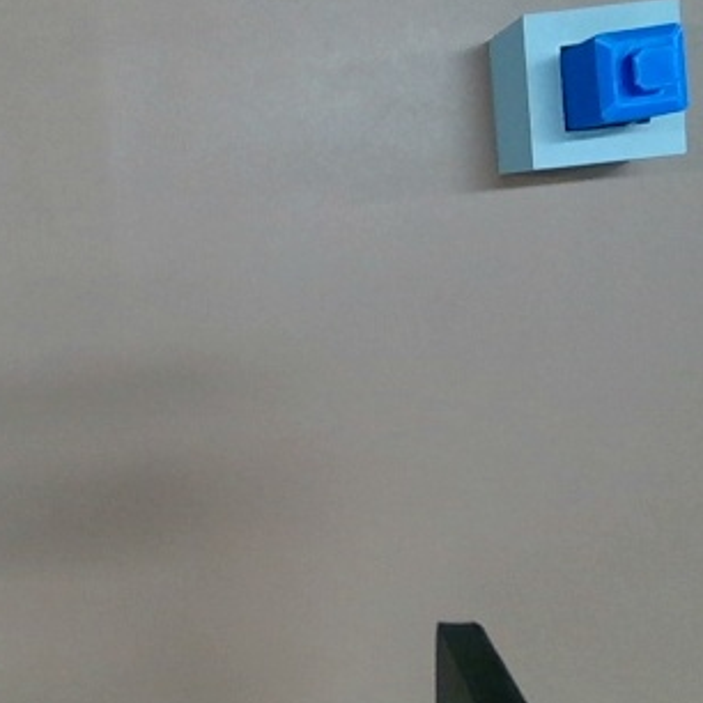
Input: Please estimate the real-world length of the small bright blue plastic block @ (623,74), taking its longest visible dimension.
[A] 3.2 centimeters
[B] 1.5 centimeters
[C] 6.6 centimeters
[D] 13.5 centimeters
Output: [C]
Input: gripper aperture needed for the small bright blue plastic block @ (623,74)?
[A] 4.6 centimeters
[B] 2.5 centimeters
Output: [A]
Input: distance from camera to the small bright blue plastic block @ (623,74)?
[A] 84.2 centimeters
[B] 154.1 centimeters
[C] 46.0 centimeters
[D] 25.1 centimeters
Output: [C]
